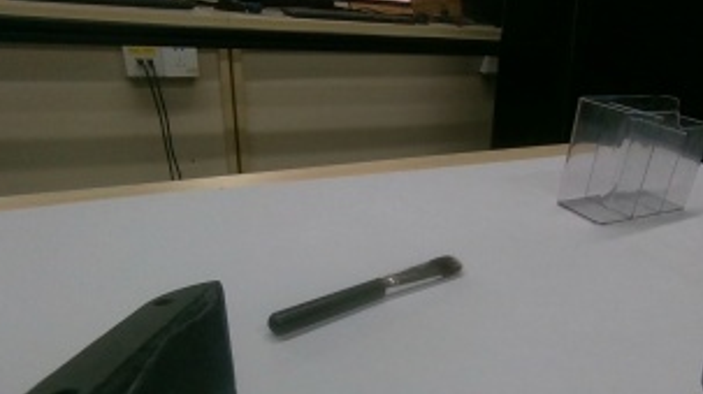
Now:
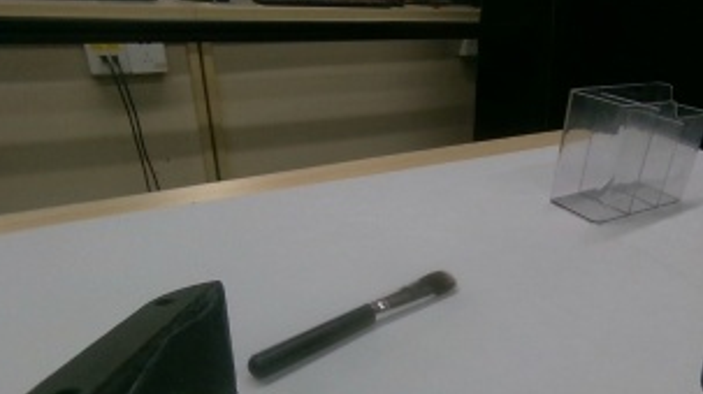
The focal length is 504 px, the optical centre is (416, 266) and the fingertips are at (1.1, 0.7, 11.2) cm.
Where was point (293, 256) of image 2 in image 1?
[310, 236]
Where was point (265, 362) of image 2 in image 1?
[284, 320]
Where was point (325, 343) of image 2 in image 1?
[339, 309]
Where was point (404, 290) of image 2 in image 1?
[414, 270]
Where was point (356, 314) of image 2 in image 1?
[368, 286]
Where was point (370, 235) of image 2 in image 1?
[384, 223]
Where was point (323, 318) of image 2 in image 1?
[337, 288]
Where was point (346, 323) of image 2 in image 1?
[359, 293]
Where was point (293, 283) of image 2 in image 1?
[310, 259]
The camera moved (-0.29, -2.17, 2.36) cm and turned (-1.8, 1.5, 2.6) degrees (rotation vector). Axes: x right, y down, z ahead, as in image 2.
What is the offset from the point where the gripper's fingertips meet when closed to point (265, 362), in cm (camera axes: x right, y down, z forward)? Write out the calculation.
Match in image 1: (284, 320)
Lens distortion: small
With the camera's turn undone = (284, 320) rotated by (1.8, -1.5, -2.6) degrees = (272, 311)
Parallax in y = 311 - 362 = -51 px
Pixels from centre = 311 - 266 = 45 px
Depth = (focal length * move down - pixels from centre * move ahead) / parallax = (504 * (-2.17) - 45 * 2.36) / (-51) = (-1093.68 - 106.2) / (-51) = -1199.88 / (-51) = 23.5 cm
Right of the camera = (x - centre x) * depth / focal length = (265 - 416) * 23.5 / 504 = -7.0 cm
Down from the camera = (y - centre y) * depth / focal length = (362 - 266) * 23.5 / 504 = 4.5 cm
From the fingertips = (right, down, depth) - fingertips = (-7.0, 4.5, 23.5) - (1.1, 0.7, 11.2) = (-8.1, 3.8, 12.3) cm
Would the fingertips close on that exact spot? no
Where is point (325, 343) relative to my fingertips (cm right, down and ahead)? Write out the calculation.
Match in image 1: (339, 309)
Lens distortion: small
With the camera's turn undone = (339, 309) rotated by (1.8, -1.5, -2.6) degrees = (327, 297)
Parallax in y = 297 - 343 = -46 px
Pixels from centre = 297 - 266 = 31 px
Depth = (focal length * move down - pixels from centre * move ahead) / parallax = (504 * (-2.17) - 31 * 2.36) / (-46) = (-1093.68 - 73.16) / (-46) = -1166.84 / (-46) = 25.4 cm
Right of the camera = (x - centre x) * depth / focal length = (325 - 416) * 25.4 / 504 = -4.6 cm
Down from the camera = (y - centre y) * depth / focal length = (343 - 266) * 25.4 / 504 = 3.9 cm
From the fingertips = (right, down, depth) - fingertips = (-4.6, 3.9, 25.4) - (1.1, 0.7, 11.2) = (-5.7, 3.2, 14.2) cm
Would the fingertips close on that exact spot? no
